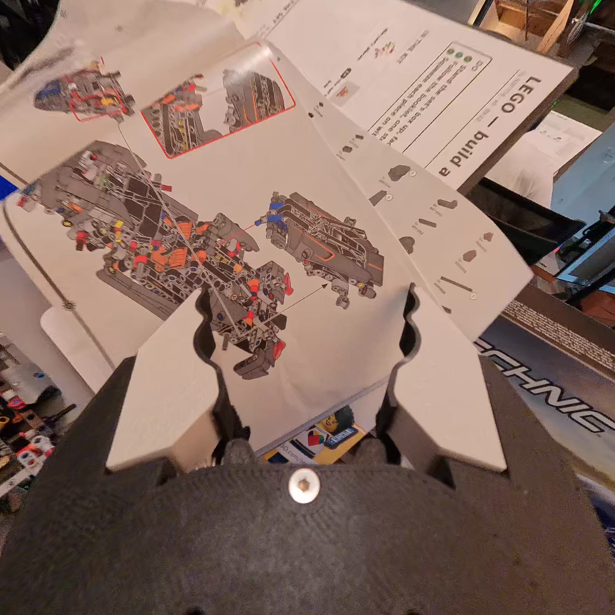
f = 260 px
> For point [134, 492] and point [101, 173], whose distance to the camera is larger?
Point [101, 173].
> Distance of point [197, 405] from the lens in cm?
6.8 cm.
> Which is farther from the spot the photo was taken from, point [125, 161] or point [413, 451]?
Point [125, 161].
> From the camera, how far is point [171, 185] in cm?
16.1 cm.
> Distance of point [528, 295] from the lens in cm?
18.2 cm.
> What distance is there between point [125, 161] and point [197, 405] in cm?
16.5 cm.
